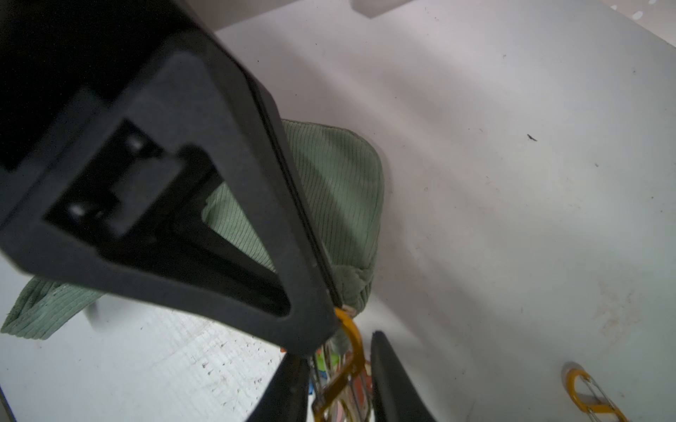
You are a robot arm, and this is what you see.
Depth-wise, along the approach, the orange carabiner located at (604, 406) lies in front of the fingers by 0.035 meters.
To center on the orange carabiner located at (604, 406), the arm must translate right.
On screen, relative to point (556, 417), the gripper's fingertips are higher.
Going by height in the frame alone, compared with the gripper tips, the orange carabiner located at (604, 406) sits lower.
